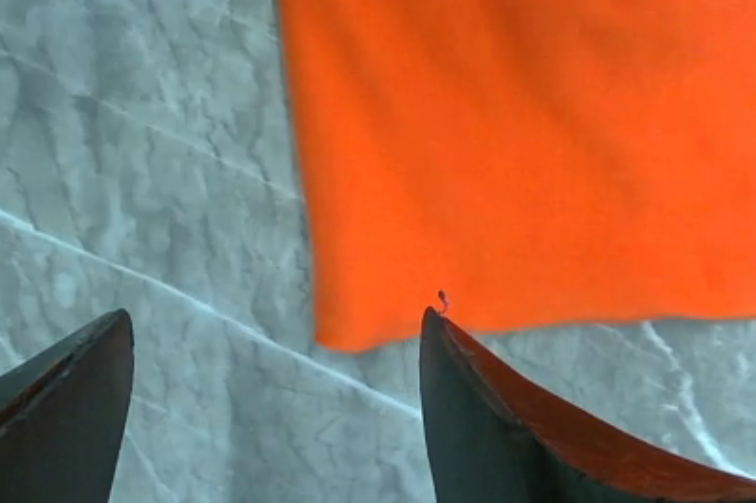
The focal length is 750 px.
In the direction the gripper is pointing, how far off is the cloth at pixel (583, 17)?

7.5 cm.

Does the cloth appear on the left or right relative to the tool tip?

Right.

